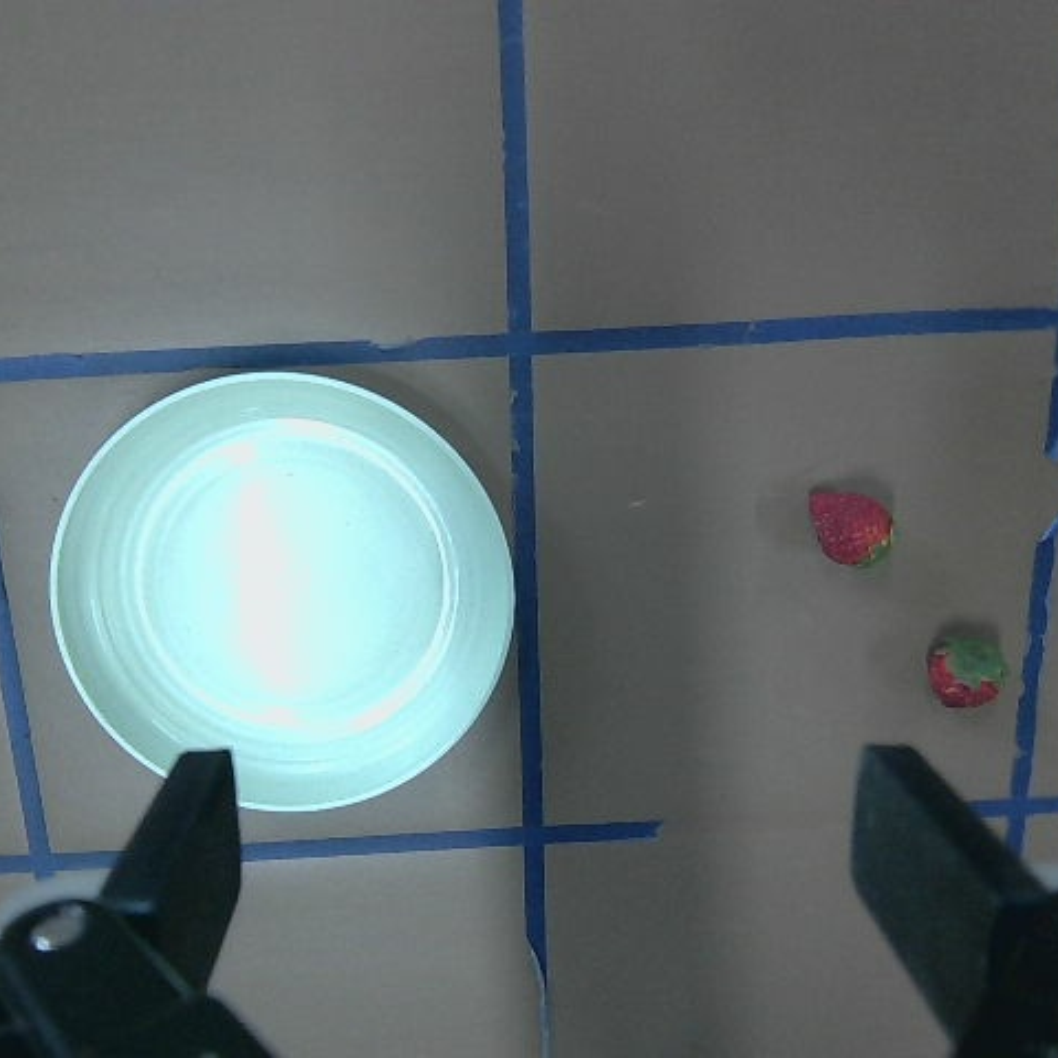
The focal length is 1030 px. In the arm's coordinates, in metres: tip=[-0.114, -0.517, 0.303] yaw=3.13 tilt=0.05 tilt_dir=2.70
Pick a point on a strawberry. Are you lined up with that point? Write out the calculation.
Strawberry: pixel (851, 523)
Where the gripper would land: (480, 459)
Gap right in the image ~ 0.157 m
Gap up in the image ~ -0.028 m
Image right, in the arm's axes = (cos(yaw), sin(yaw)) = (cos(3.13), sin(3.13)) = (-1.000, 0.012)
Image up, in the arm's axes = (-sin(yaw), cos(yaw)) = (-0.012, -1.000)
Move = gap right * image right + gap up * image up = 0.157 * (-1.000, 0.012) + (-0.028) * (-0.012, -1.000) = (-0.157, 0.030) m
Goal = tip + move = (-0.114, -0.517) + (-0.157, 0.030) = (-0.271, -0.487) m
Length of the move = sqrt((-0.157)**2 + 0.030**2) = 0.160 m
Lined up (within 0.02 m)? 0.160 >= 0.02, so no
